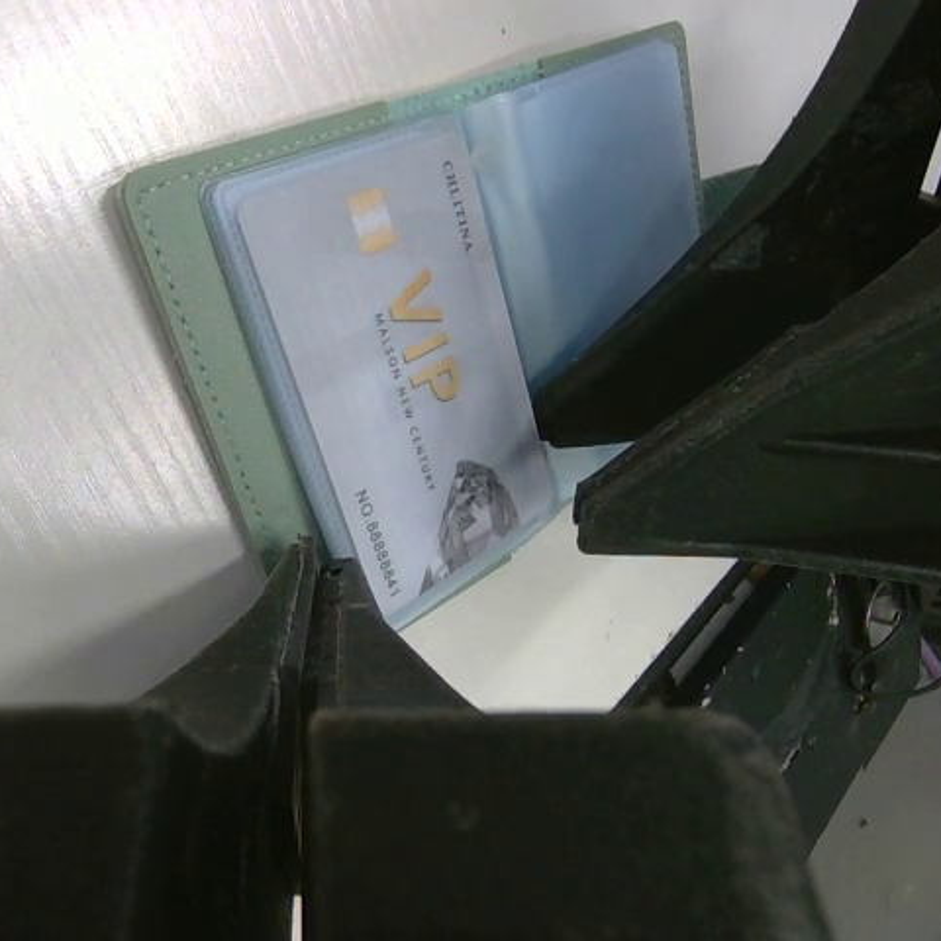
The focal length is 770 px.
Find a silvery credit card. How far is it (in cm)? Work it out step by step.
Position in the image: (365, 240)
Opposite edges: (333, 151), (448, 589)
Apparent size = sqrt((448 - 333)**2 + (589 - 151)**2) = 453 px
True size ~ 9.1 cm
Distance = focal length * true size / apparent size = 770 * 9.1 / 453 = 15.5 cm
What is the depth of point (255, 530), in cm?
14.5
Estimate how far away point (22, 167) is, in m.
0.117
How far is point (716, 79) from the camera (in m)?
0.221
